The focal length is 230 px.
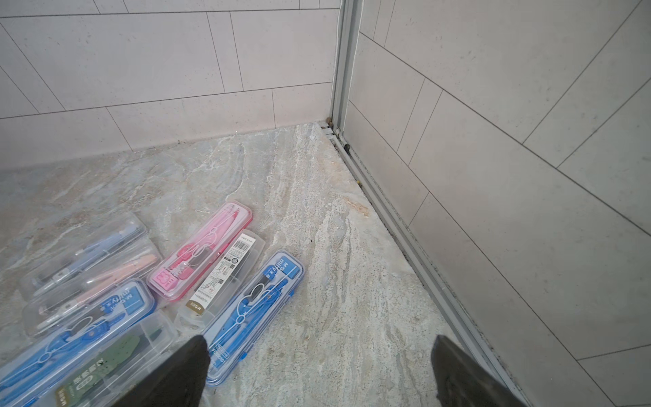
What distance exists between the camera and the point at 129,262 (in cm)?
31.3

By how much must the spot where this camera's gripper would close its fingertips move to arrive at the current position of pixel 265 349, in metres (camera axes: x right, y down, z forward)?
(-0.059, 0.094, 0.167)

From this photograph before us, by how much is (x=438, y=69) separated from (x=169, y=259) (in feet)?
1.402

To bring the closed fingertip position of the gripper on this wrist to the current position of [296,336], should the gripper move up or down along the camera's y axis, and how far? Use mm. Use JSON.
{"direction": "down", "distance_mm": 86}

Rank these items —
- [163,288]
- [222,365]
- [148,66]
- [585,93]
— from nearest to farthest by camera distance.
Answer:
[585,93] < [222,365] < [163,288] < [148,66]

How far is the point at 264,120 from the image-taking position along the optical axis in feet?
1.736

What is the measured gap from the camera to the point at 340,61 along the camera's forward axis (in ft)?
1.565

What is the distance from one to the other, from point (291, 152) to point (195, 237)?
249mm

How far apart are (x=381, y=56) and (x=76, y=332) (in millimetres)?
552

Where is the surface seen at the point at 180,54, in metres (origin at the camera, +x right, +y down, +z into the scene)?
(-0.239, -0.262, 0.402)

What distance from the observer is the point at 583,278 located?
207 mm

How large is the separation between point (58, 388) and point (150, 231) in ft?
0.606

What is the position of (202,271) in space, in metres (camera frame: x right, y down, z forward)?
(-0.154, 0.073, 0.308)

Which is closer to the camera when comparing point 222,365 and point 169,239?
point 222,365

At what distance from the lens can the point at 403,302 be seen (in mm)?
304

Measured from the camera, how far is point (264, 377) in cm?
24.6

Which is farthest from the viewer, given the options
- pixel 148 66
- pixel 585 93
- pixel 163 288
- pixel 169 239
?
pixel 148 66

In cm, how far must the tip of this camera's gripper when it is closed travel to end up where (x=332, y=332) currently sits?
20.0

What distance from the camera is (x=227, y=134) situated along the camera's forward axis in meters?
0.518

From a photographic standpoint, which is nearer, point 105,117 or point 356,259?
point 356,259

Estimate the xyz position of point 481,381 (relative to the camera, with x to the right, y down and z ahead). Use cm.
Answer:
(4.9, 4.6, 6.7)

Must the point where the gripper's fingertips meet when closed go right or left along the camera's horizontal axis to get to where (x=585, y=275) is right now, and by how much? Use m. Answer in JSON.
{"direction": "right", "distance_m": 0.242}

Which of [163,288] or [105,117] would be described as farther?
[105,117]

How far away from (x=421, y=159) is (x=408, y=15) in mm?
189

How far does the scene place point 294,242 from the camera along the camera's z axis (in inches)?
13.76

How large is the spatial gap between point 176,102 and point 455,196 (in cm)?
51.8

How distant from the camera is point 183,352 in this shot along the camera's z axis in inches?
3.19
